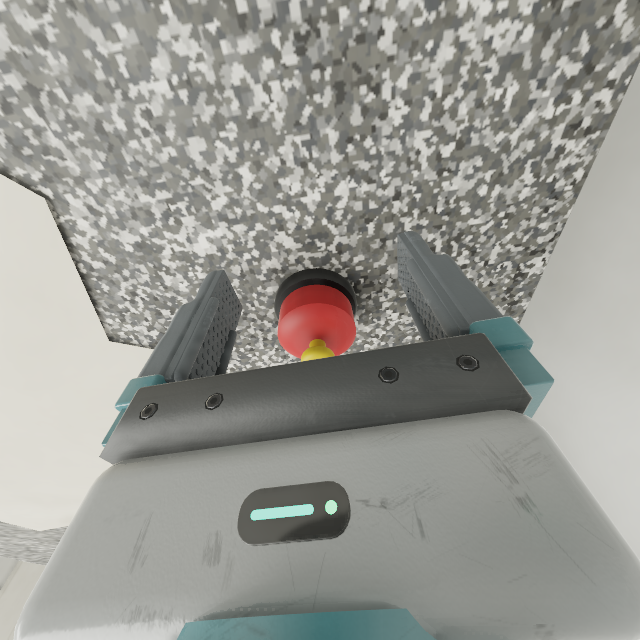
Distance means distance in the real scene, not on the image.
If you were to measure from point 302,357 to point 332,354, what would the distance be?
19mm

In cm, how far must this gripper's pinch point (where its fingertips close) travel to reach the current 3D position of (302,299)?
2.9

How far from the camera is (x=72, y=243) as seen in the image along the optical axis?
0.579ft

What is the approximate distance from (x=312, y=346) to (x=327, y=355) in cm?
1.6

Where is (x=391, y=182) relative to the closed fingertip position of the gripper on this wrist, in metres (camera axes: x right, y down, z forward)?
(0.047, -0.057, 0.008)

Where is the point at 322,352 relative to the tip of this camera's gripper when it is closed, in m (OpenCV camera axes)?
(0.005, 0.046, 0.010)

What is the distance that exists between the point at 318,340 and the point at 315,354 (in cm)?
1.7

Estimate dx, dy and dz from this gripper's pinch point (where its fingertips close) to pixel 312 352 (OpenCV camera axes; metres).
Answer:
(-0.001, 0.046, 0.011)

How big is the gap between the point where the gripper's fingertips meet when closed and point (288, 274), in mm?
51

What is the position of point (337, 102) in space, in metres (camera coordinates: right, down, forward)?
(0.009, -0.111, 0.135)

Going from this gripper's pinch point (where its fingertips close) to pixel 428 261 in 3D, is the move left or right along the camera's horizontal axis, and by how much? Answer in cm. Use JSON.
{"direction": "right", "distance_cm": 4.9}

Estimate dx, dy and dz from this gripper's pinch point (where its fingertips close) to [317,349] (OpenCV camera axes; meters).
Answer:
(0.002, 0.045, 0.011)

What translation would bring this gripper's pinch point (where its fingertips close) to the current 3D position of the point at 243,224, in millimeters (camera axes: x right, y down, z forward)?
(-46, -36, 21)

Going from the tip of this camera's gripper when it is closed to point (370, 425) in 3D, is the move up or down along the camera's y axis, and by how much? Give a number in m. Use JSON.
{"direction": "down", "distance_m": 0.049}

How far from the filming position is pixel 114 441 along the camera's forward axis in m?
0.06

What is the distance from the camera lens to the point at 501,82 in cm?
13.2

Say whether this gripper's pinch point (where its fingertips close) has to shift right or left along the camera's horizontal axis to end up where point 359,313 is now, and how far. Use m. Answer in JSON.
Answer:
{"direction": "right", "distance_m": 0.038}

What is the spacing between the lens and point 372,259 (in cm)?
19.2

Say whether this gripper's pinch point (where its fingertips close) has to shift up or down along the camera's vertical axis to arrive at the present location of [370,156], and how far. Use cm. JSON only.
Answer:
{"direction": "up", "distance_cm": 6.7}

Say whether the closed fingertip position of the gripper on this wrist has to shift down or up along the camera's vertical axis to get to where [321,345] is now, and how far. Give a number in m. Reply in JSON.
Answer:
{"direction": "down", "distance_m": 0.043}
